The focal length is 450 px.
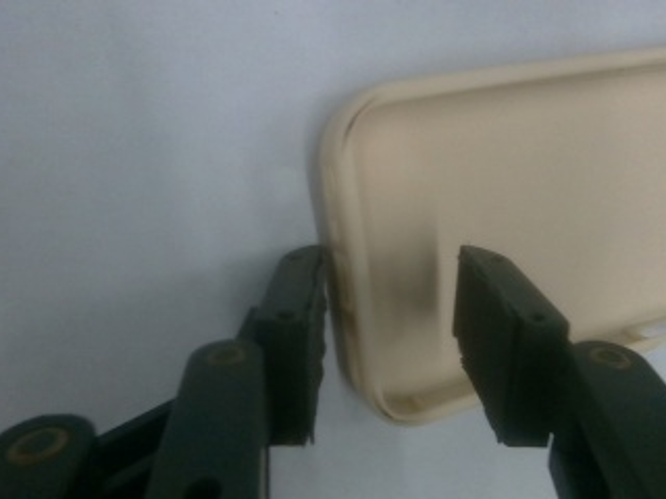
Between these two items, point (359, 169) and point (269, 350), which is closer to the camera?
point (269, 350)

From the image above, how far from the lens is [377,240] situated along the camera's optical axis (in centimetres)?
11.0

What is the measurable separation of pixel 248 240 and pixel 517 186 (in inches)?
2.76

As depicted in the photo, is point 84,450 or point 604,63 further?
point 604,63

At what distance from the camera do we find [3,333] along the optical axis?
9.4cm

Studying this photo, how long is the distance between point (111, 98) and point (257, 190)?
0.108 ft

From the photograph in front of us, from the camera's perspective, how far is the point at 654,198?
0.129m

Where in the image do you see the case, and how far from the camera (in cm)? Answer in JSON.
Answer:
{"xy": [554, 208], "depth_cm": 12.1}

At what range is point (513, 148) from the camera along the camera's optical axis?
114 millimetres

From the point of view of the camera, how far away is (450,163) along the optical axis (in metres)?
0.110

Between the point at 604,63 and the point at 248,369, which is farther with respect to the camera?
the point at 604,63

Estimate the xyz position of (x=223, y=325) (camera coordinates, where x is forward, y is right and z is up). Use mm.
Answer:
(105, -25, -18)

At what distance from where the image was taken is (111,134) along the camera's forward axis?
3.55 inches

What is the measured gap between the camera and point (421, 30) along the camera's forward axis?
10.1cm

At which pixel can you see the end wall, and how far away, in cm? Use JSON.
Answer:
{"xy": [340, 302], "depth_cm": 10.9}

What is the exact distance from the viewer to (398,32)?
100 millimetres

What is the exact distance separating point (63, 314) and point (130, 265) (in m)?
0.017

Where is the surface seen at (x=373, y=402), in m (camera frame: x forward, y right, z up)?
(0.114, 0.010, -0.039)

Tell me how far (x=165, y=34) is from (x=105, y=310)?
58 mm
